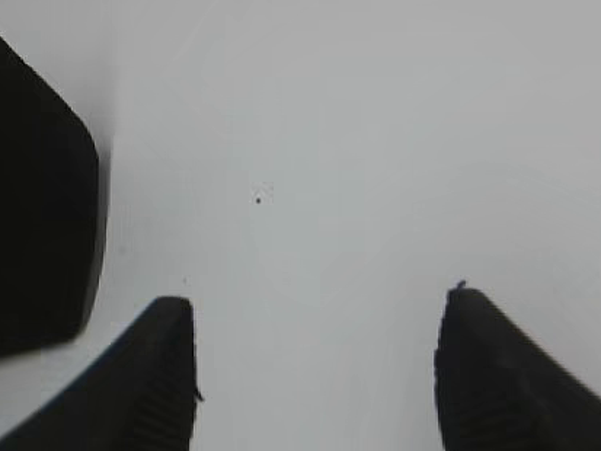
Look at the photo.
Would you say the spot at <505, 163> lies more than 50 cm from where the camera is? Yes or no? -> No
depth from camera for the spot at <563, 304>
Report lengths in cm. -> It's about 36.6 cm away.
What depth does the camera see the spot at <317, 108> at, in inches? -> I'd estimate 18.8 in.
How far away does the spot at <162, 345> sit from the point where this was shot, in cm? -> 9.9 cm, roughly.
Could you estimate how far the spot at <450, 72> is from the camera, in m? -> I'd estimate 0.468 m.
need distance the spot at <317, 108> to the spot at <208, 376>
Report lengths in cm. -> Best guess: 19.2 cm.
